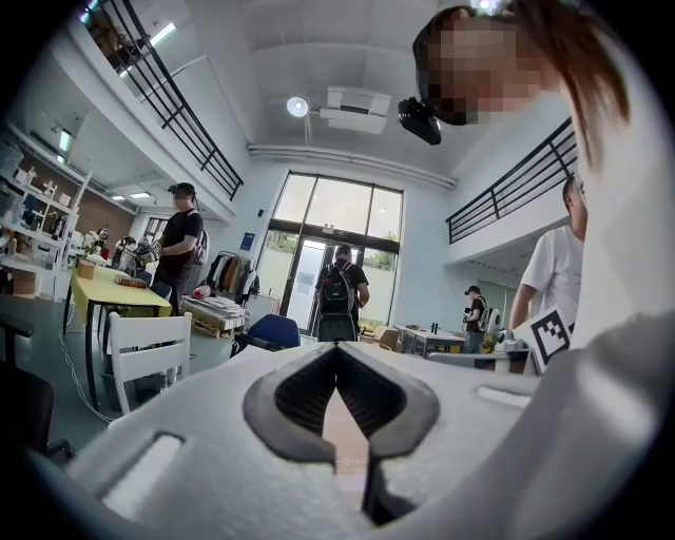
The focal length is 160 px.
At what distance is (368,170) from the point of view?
4.163m

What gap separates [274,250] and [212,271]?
5.249 feet

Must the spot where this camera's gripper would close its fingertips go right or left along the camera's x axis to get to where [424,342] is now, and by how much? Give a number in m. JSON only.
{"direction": "right", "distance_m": 1.270}

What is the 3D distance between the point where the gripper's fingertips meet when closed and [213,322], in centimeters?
307.9

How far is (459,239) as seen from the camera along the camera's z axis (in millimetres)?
3313

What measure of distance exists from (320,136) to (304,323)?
17.481ft

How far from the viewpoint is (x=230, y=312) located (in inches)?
96.76

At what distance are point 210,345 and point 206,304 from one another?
32.93 inches

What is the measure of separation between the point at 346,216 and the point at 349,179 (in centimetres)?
127.1

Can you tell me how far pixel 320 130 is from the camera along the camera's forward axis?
381.2cm

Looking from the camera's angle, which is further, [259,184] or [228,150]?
[259,184]

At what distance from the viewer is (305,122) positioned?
3328 millimetres

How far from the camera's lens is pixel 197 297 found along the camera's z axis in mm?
2411

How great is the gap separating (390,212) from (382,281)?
1.956m

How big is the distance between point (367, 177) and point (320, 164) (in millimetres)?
1449

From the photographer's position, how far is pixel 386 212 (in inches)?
166.91

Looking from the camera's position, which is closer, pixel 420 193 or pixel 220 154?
pixel 220 154

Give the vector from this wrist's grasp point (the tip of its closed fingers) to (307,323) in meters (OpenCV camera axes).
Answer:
(-0.722, 1.333, 3.596)

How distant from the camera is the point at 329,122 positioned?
127.84 inches

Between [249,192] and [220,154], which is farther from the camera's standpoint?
[249,192]

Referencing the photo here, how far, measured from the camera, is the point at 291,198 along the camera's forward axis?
4327 millimetres

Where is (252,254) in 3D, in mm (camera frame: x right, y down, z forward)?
(-2055, -281, 3624)

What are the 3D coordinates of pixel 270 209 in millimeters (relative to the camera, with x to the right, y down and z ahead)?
(-1762, -1513, 3930)

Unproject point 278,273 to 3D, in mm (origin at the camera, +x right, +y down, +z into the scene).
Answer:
(-1463, 190, 3892)

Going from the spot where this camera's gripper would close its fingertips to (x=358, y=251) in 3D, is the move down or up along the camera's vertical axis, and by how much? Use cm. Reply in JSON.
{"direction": "up", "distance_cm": 42.6}
